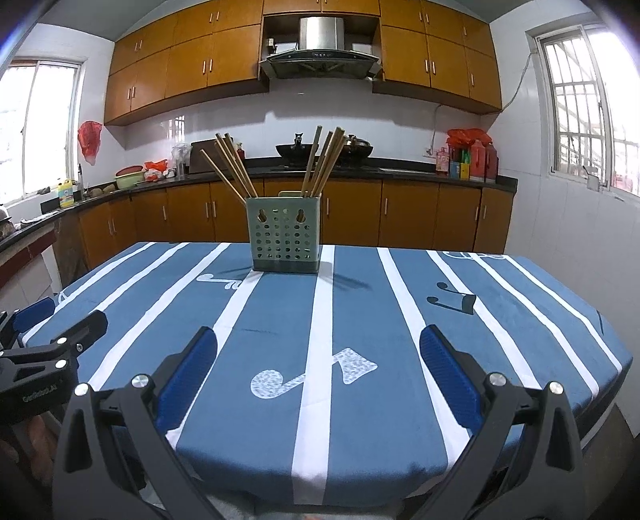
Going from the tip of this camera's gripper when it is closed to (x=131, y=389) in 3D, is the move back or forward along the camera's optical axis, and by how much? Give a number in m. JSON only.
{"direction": "back", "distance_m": 0.073}

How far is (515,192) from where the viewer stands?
145.6 cm

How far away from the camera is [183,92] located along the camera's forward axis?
1359 mm

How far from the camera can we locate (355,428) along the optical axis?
0.178 metres

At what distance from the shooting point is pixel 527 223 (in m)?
1.355

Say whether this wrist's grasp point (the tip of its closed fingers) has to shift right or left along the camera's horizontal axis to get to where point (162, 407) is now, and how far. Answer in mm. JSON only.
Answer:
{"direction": "left", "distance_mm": 53}

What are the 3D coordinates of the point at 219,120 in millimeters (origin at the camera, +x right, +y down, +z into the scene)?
(-888, -1245, 1796)

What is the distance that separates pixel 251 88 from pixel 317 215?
1.822 m

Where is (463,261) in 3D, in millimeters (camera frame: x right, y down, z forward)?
(356, 2, 531)

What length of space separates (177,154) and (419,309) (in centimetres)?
222.3

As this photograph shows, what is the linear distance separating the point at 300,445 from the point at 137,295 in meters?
0.381

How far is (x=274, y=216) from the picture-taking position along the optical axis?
0.420m

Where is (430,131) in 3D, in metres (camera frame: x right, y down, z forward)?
(1.003, -1.165, 1.827)

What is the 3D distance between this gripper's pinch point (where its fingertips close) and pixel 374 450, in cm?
13.2

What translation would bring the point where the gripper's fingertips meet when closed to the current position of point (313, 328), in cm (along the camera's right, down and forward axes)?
(-0.8, 5.1, 18.2)

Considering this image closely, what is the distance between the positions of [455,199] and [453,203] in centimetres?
3.3

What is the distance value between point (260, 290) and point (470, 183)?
1717mm

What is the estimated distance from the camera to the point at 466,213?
1.548 m

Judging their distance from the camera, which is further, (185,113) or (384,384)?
(185,113)

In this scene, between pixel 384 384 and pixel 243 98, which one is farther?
pixel 243 98

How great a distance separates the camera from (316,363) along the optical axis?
254mm

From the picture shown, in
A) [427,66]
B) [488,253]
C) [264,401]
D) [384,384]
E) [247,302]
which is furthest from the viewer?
[488,253]

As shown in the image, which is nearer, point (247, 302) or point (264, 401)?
point (264, 401)

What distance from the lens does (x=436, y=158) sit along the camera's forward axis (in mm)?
1914

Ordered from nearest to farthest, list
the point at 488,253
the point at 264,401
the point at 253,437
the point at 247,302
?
the point at 253,437 < the point at 264,401 < the point at 247,302 < the point at 488,253

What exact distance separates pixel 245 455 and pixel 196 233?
171.0 cm

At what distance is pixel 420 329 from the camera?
1.000 ft
